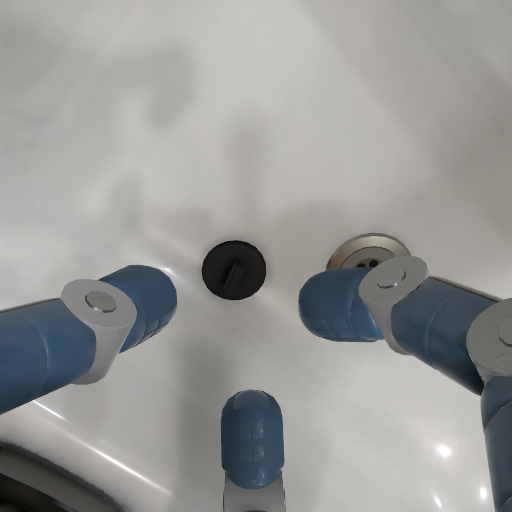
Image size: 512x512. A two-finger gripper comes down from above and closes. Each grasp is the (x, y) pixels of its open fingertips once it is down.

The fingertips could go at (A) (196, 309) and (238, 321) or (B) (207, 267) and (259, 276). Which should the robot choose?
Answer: B

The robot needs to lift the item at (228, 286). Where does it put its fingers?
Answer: [[211, 267], [255, 279]]

